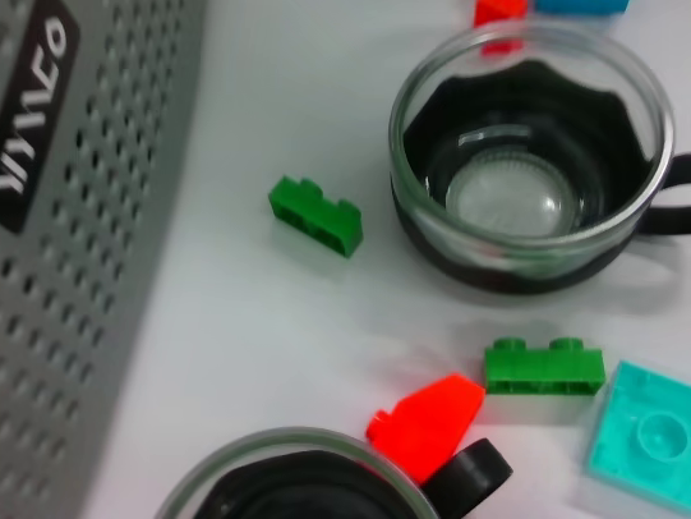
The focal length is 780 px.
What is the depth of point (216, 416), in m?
0.243
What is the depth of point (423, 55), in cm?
29.0
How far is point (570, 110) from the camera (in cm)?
24.3
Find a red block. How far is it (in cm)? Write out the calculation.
Pixel: (419, 435)
Opposite edges: (405, 399), (459, 442)
Apparent span = sqrt((459 - 405)**2 + (442 - 399)**2) = 69 px
Real span ~ 1.9 cm
Distance = focal length * real span / apparent span = 780 * 1.9 / 69 = 21.5 cm
